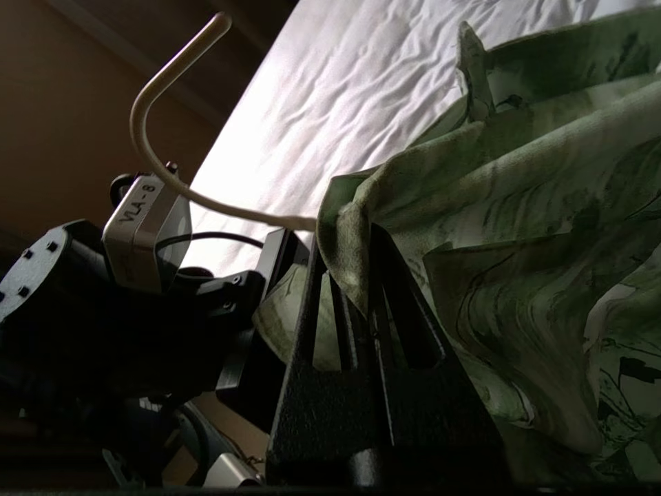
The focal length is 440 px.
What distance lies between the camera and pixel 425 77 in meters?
0.62

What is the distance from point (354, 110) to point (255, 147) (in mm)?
200

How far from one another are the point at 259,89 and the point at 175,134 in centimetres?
98.8

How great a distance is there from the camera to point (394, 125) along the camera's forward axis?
625 millimetres

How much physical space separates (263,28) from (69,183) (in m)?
0.94

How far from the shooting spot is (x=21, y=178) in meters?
1.48

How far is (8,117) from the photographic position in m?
1.39

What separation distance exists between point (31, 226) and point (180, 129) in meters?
0.65

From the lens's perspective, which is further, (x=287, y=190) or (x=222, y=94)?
(x=222, y=94)

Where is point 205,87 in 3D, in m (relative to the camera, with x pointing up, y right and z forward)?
(0.622, -0.487, 1.698)

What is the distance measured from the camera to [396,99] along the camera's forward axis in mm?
640

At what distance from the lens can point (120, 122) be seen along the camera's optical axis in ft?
5.22

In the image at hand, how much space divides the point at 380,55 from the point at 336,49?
100 mm

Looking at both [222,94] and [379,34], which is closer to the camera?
[379,34]

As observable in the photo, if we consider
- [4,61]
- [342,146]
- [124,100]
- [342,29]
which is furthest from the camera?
[124,100]

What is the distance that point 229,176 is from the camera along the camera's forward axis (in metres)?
0.79

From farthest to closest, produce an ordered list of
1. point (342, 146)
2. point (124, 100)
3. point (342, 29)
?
point (124, 100) > point (342, 29) > point (342, 146)

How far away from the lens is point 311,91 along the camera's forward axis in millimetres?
749

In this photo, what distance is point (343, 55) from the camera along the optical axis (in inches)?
28.94

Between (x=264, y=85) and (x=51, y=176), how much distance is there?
1.11m

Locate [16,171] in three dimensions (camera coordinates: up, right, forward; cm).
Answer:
(26.2, -107.1, 146.2)

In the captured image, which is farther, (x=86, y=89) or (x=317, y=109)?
(x=86, y=89)

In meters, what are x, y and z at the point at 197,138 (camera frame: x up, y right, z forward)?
(0.443, -0.536, 1.763)
